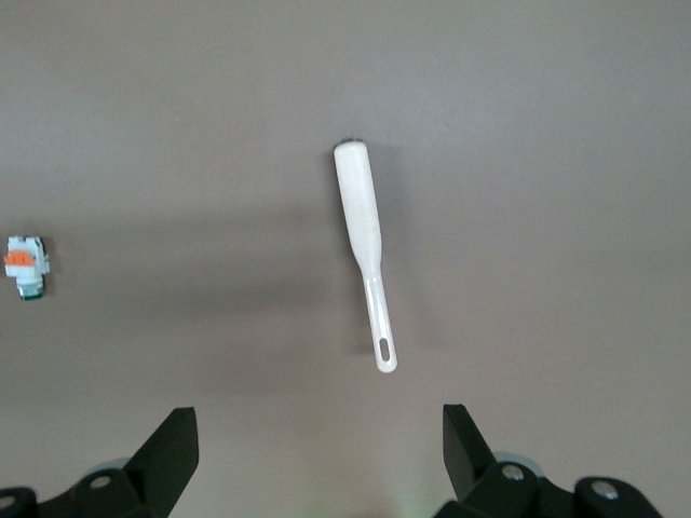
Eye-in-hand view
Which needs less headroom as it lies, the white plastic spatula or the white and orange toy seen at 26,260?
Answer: The white and orange toy.
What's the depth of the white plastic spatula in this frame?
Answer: 483 mm.
